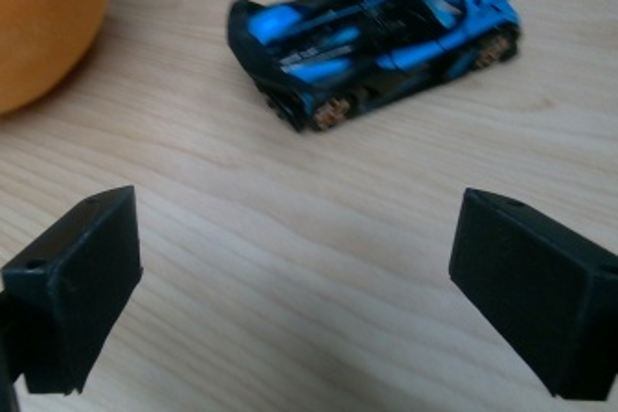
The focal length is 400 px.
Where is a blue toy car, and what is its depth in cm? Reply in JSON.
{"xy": [341, 52], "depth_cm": 17.8}
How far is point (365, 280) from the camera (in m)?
0.147
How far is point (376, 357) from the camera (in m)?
0.133
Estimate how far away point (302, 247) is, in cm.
15.6
